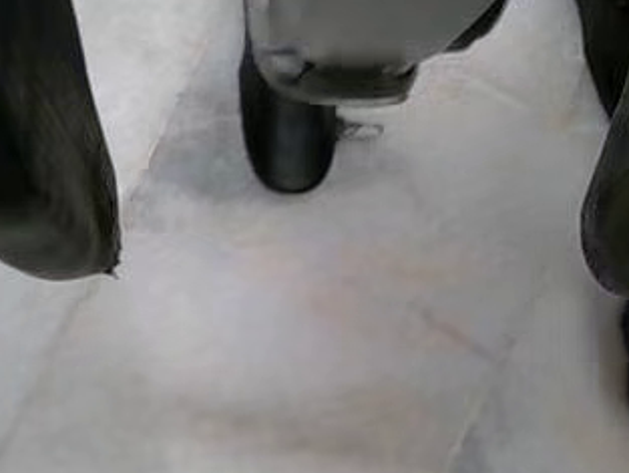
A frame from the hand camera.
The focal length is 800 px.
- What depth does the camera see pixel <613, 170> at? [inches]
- The depth is 3.9 in.
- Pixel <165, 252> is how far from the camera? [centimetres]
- 60.6 cm from the camera.
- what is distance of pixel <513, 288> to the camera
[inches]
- 25.1 in from the camera.
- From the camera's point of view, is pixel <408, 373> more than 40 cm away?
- Yes.
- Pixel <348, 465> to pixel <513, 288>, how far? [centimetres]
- Approximately 19.4 cm.
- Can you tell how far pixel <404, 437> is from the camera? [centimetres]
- I'd say 63.1 cm.
